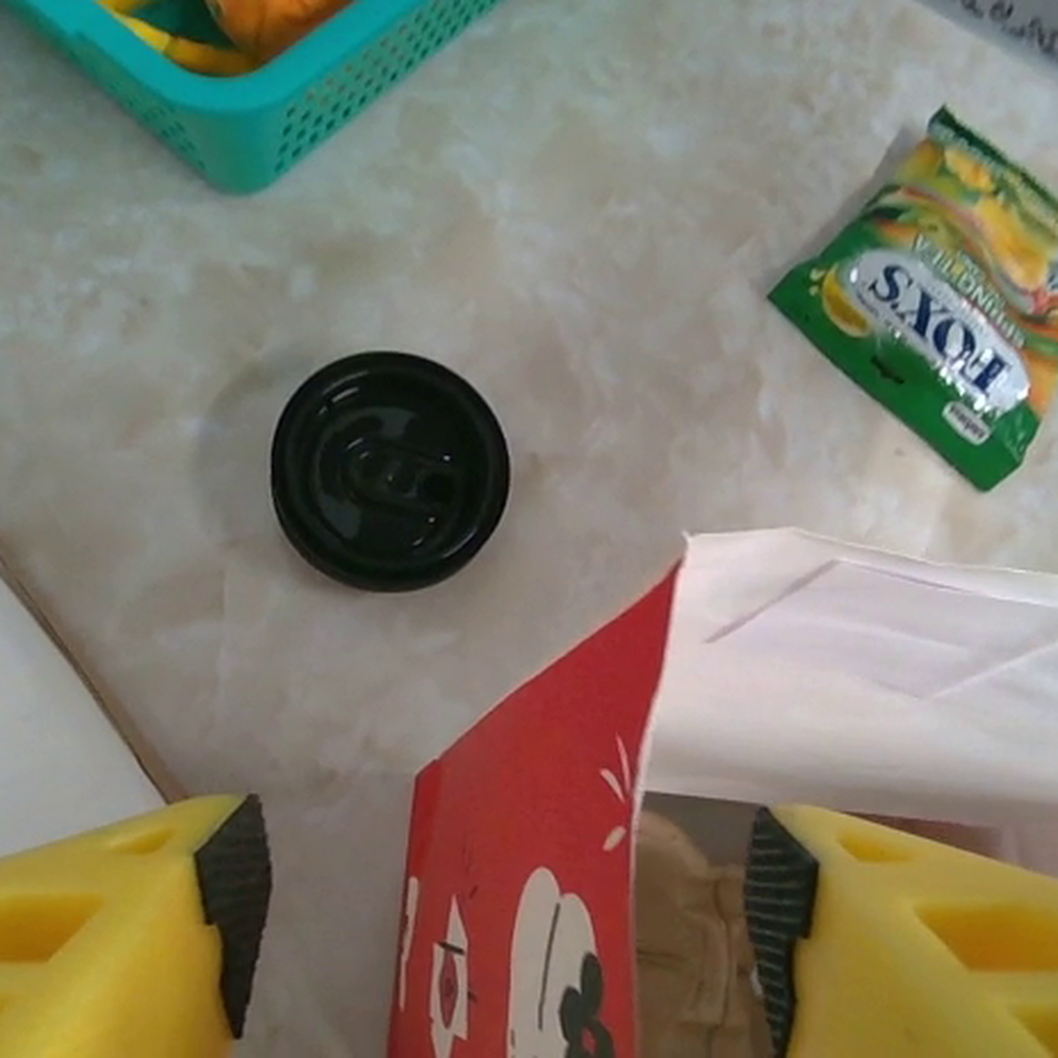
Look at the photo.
Question: Suppose a bug flipped the camera feed horizontally. Would the black lid then show up to the left or right of the green packet seen at x=956, y=299?
Answer: Right.

Question: If this photo were flipped horizontally, left to right, would the black lid be on the right or left side of the green packet seen at x=956, y=299?
Answer: Right.

